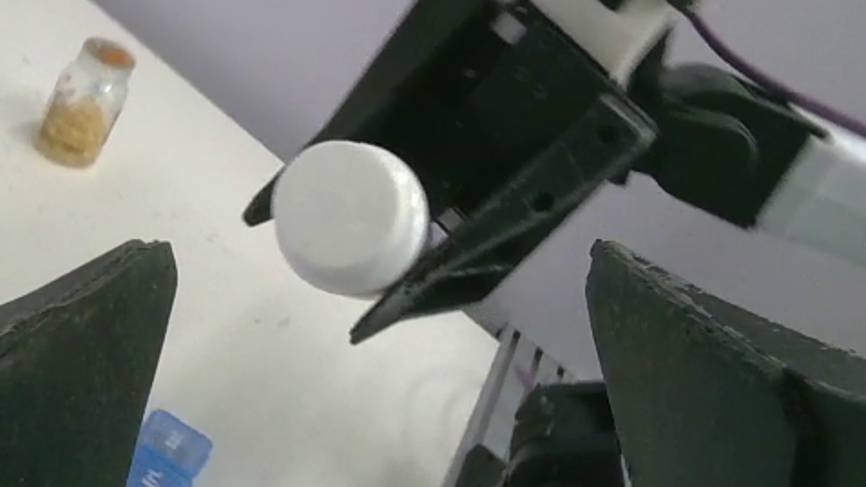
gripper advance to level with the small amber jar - 11.7 in
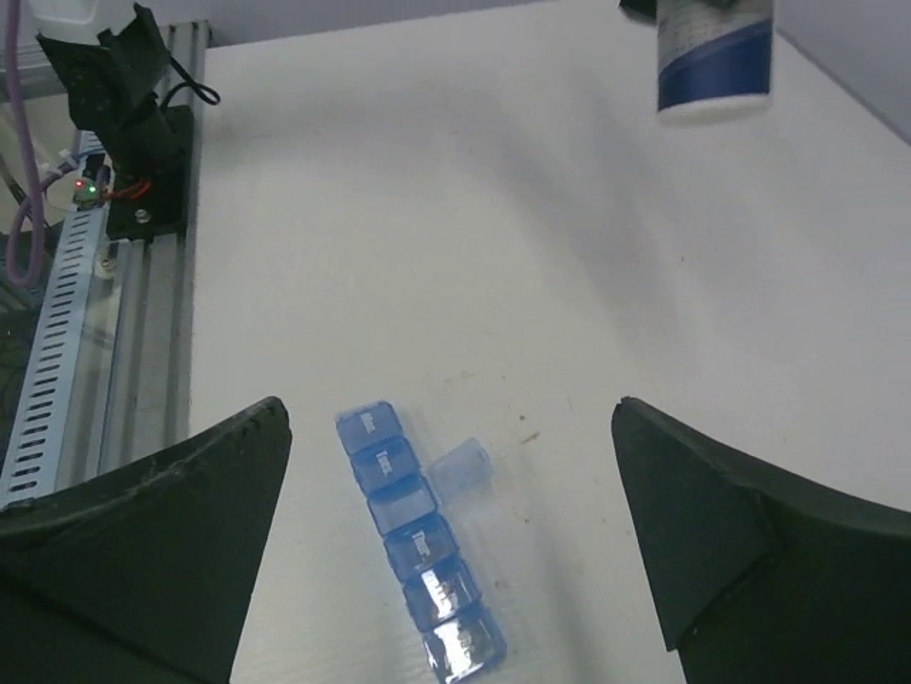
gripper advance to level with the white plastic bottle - 6.8 in
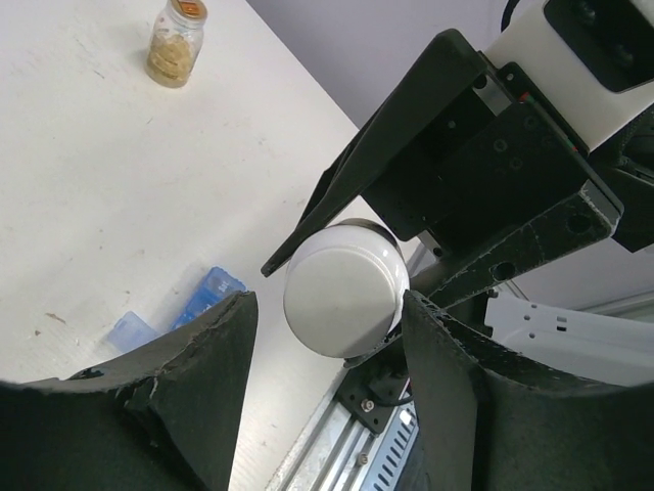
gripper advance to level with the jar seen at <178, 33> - 14.0 in
